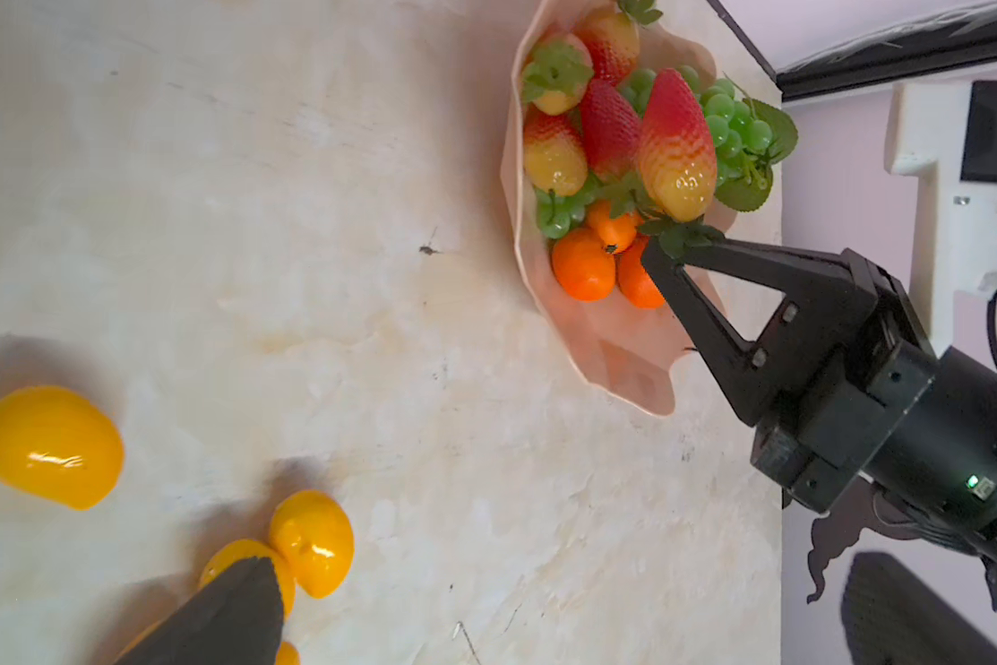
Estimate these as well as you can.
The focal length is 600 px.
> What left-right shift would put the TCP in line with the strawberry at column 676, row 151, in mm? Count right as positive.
+49
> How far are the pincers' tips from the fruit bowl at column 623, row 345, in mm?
288
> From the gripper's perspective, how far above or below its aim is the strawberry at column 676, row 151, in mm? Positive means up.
+16
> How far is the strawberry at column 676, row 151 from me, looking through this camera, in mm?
236
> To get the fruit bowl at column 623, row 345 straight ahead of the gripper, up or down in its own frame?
down
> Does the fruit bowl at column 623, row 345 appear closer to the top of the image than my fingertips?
yes
